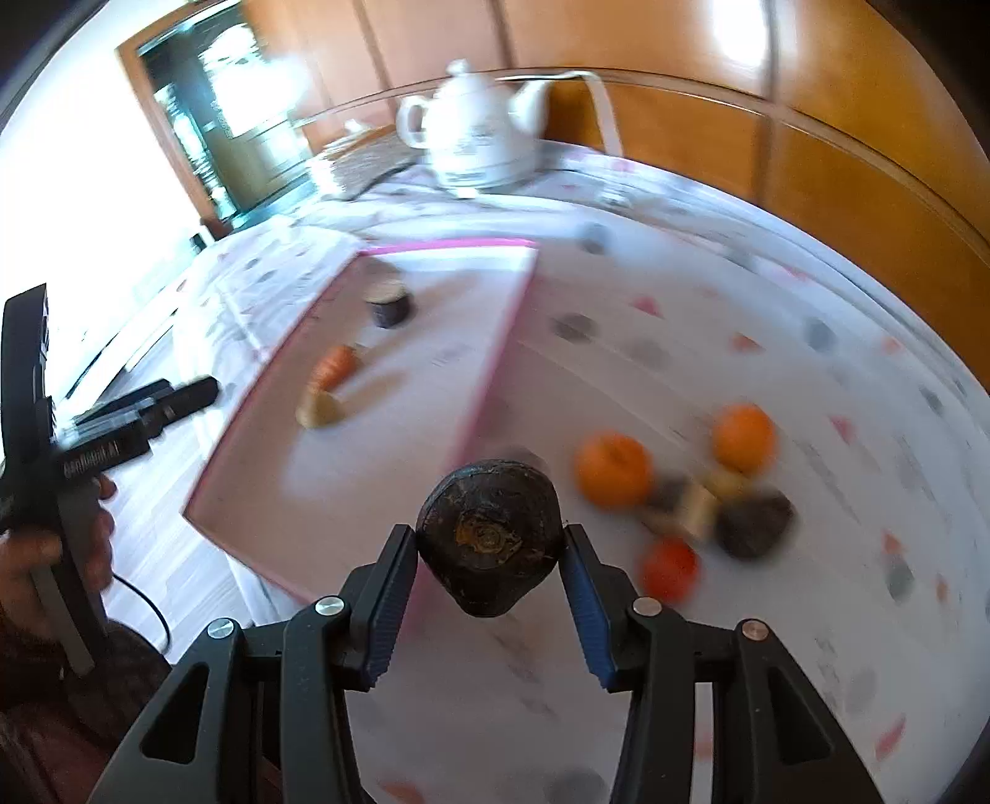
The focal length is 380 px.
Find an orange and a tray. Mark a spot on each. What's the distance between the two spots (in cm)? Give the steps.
Orange: pixel (613, 467), depth ~ 17.3 cm
Tray: pixel (304, 506), depth ~ 22.4 cm
Difference in the image plane ~ 18.1 cm
Depth difference = 22.4 - 17.3 = 5.1 cm
Straight-line distance = sqrt(difference in the image plane**2 + depth difference**2) = sqrt(18.1**2 + 5.1**2) = 18.8 cm
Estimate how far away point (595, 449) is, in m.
0.183
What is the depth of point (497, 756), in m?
0.133
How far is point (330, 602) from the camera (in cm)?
7.5
